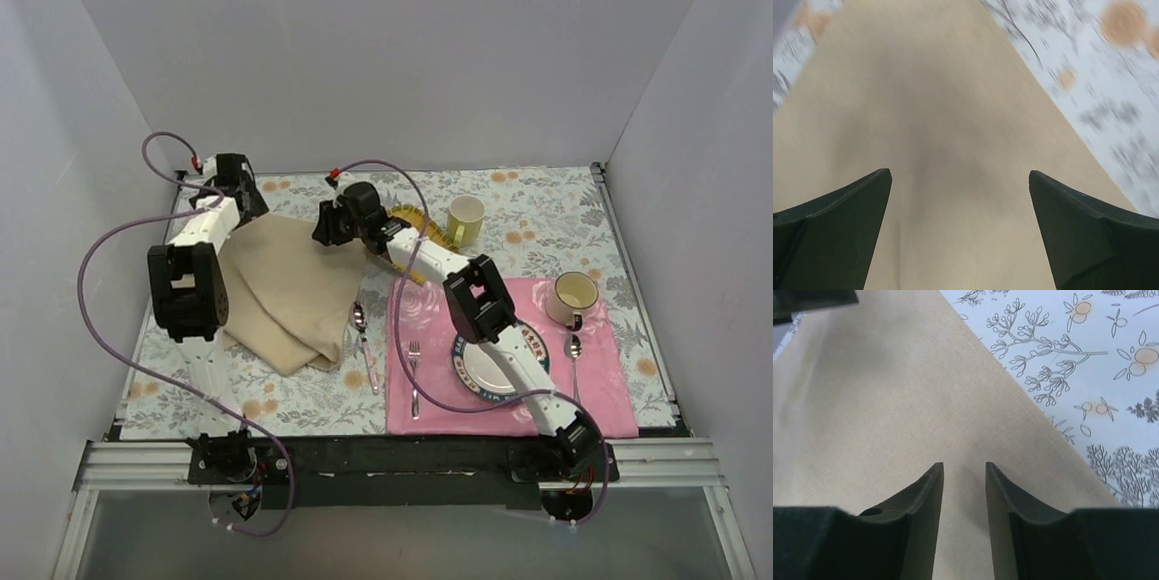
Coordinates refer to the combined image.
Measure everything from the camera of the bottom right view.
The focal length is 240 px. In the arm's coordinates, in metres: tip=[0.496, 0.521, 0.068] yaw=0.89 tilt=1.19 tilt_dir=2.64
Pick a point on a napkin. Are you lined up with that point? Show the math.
Napkin: pixel (881, 410)
Going straight down, the gripper lands at: (984, 474)
Gap right in the picture ~ -0.107 m
Gap up in the picture ~ 0.069 m
Picture right, in the arm's axes = (cos(yaw), sin(yaw)) = (cos(0.89), sin(0.89)) = (0.629, 0.777)
Picture up, in the arm's axes = (-sin(yaw), cos(yaw)) = (-0.777, 0.629)
Move = gap right * picture right + gap up * picture up = -0.107 * (0.629, 0.777) + 0.069 * (-0.777, 0.629) = (-0.121, -0.040) m
Target = tip + move = (0.496, 0.521) + (-0.121, -0.040) = (0.375, 0.481) m
Length of the move = sqrt((-0.121)**2 + (-0.040)**2) = 0.127 m
Lined up (within 0.02 m)? 0.127 >= 0.02, so no
